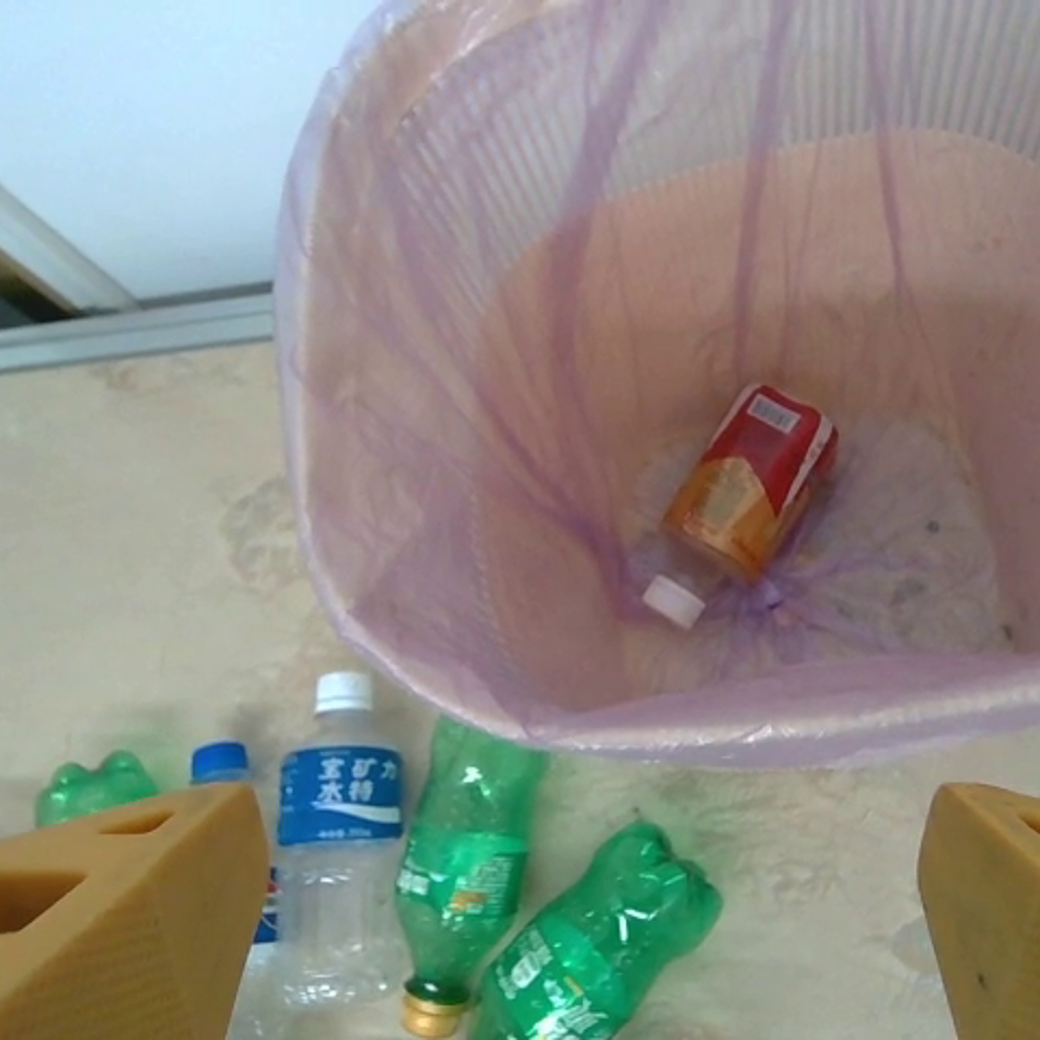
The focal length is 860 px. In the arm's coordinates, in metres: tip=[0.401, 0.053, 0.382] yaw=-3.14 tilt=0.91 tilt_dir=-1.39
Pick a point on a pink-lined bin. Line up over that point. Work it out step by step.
Pink-lined bin: at (765, 726)
Going straight down, the gripper lands at: (765, 883)
Error right in the image ≈ 0.017 m
Error up in the image ≈ 0.021 m
Image right, in the arm's axes = (cos(yaw), sin(yaw)) = (cos(-3.14), sin(-3.14)) = (-1.000, -0.002)
Image up, in the arm's axes = (-sin(yaw), cos(yaw)) = (0.002, -1.000)
Move = error right × image right + error up × image up = 0.017 × (-1.000, -0.002) + 0.021 × (0.002, -1.000) = (-0.017, -0.021) m
New position = tip + move = (0.401, 0.053) + (-0.017, -0.021) = (0.384, 0.032) m
Length of the move = √((-0.017)² + (-0.021)²) = 0.027 m
Lined up to begin with (within 0.02 m)? 0.027 ≥ 0.02, so no
